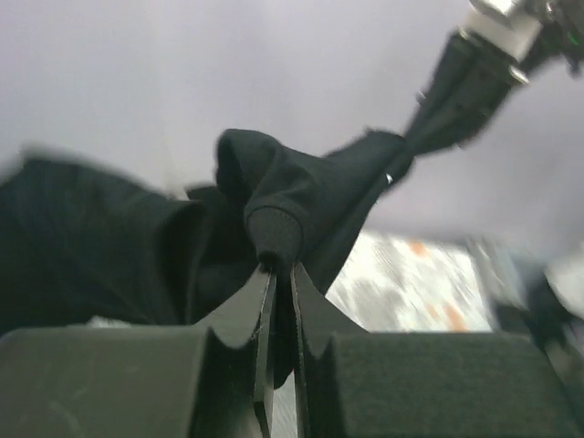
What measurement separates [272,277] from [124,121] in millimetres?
723

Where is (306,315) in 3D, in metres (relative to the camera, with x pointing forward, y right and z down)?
(0.088, 0.005, 0.023)

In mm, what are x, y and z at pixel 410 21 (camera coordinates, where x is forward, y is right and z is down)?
(614, 217, -348)

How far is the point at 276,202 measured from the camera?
0.492 ft

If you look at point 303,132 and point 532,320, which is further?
point 303,132

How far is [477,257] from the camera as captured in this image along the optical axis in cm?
77.1

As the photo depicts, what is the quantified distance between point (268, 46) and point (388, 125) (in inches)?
11.23

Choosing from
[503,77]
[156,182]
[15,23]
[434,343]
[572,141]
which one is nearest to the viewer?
[434,343]

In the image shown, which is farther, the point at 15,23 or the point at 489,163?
the point at 489,163

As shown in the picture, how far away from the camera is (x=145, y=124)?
2.646 feet

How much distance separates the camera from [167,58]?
2.372 ft

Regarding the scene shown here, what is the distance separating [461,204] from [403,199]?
0.134m

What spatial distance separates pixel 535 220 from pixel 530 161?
171mm

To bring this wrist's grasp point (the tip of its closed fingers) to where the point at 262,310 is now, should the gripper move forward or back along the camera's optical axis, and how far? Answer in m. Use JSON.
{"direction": "back", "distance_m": 0.057}

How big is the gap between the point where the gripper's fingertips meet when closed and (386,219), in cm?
77.0

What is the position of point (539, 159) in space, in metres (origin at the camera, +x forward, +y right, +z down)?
(0.736, 0.531, -0.131)

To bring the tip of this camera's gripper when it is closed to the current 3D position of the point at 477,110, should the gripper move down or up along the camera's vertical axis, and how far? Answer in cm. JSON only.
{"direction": "up", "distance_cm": 12.0}

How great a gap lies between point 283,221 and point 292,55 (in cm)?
62.4

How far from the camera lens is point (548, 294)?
1.769 ft

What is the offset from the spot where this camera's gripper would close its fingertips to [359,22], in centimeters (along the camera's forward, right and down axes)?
(47.9, 13.5, -37.2)

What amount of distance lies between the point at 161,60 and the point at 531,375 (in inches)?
32.47

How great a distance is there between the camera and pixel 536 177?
2.503 feet

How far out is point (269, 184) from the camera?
6.25 inches

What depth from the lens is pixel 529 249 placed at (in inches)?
32.42

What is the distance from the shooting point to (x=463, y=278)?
0.721 m

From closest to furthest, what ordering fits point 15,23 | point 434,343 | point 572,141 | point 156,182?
point 434,343 → point 15,23 → point 572,141 → point 156,182

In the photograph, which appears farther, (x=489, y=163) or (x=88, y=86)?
(x=489, y=163)
